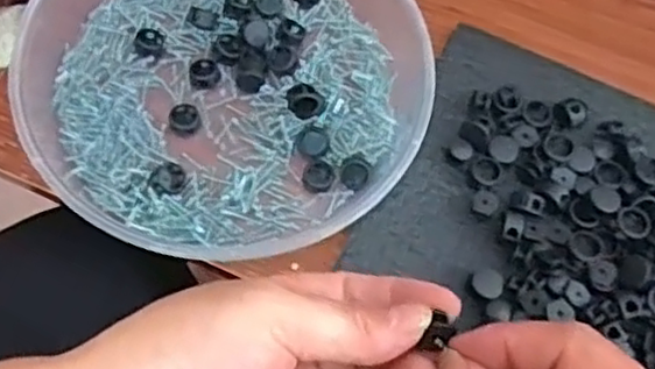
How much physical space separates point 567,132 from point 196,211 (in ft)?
0.699

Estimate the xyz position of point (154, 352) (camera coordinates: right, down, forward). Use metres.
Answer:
(-0.051, 0.050, 0.231)

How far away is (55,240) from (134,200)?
0.260 ft

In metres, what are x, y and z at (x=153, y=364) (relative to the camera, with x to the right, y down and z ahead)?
(-0.051, 0.053, 0.229)

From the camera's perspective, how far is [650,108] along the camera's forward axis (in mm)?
494

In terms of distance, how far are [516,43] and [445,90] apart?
2.50 inches

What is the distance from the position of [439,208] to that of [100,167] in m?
0.189

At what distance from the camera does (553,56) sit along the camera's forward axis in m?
0.508

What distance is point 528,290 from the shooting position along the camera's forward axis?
16.33 inches

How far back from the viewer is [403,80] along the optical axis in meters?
0.476

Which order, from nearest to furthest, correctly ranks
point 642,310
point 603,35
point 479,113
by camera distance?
point 642,310
point 479,113
point 603,35

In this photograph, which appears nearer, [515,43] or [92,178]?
[92,178]

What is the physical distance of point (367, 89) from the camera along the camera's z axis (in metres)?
0.472

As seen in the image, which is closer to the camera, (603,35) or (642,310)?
(642,310)

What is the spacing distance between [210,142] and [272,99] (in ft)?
0.149

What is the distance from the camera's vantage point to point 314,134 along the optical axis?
1.489 ft

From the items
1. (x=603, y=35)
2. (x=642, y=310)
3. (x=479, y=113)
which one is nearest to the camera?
(x=642, y=310)

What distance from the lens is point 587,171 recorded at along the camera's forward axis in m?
0.453

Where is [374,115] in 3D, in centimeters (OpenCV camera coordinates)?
(2.7, -4.0, 46.0)

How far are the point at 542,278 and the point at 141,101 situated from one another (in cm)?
24.2

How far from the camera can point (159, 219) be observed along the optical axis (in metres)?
0.416

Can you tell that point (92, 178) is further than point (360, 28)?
No

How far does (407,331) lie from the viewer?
0.882 ft
